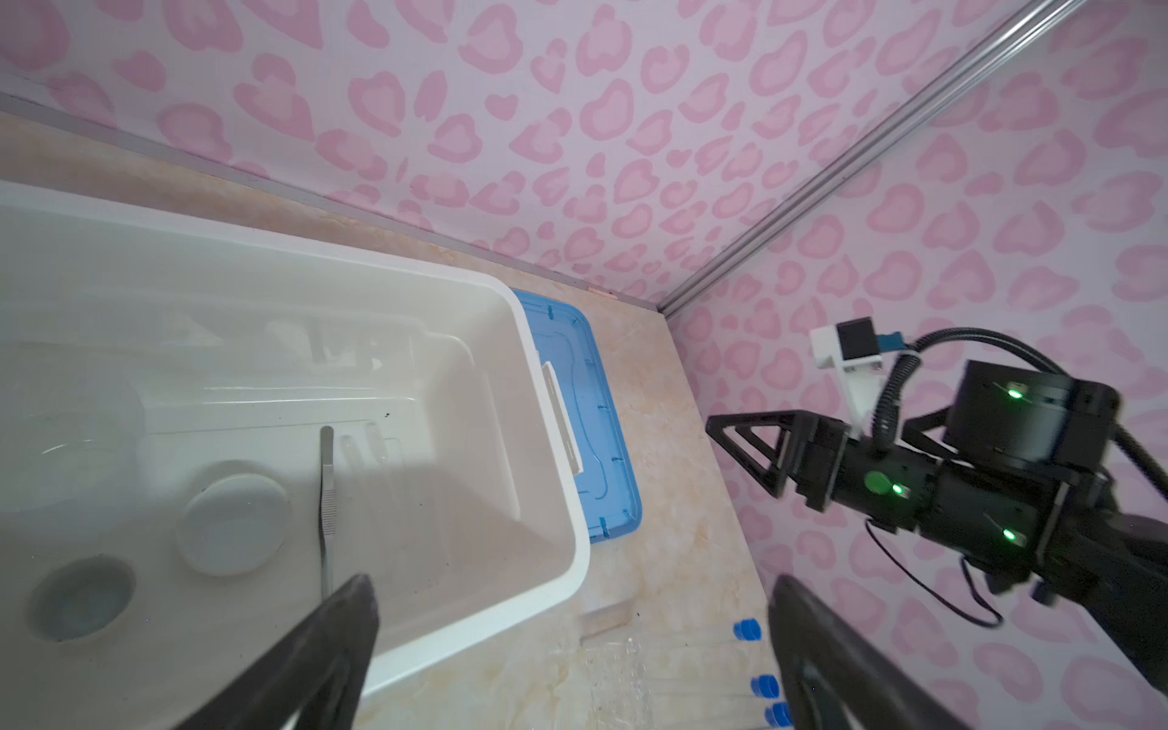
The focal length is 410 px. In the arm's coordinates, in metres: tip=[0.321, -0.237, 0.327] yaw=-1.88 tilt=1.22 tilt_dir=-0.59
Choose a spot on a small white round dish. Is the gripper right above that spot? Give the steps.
Small white round dish: pixel (237, 518)
Where the gripper would land: (297, 671)
Offset right in the image ≈ -0.072 m
Offset up in the image ≈ 0.082 m
Image right, in the arm's axes = (cos(yaw), sin(yaw)) = (cos(-1.88), sin(-1.88)) = (-0.304, -0.953)
Image up, in the arm's axes = (-sin(yaw), cos(yaw)) = (0.953, -0.304)
Move = offset right × image right + offset up × image up = -0.072 × (-0.304, -0.953) + 0.082 × (0.953, -0.304) = (0.100, 0.044) m
Goal = tip + move = (0.321, -0.237) + (0.100, 0.044) = (0.421, -0.193) m
Length of the move = √(0.100² + 0.044²) = 0.109 m
Lined up (within 0.02 m)? 0.109 ≥ 0.02, so no
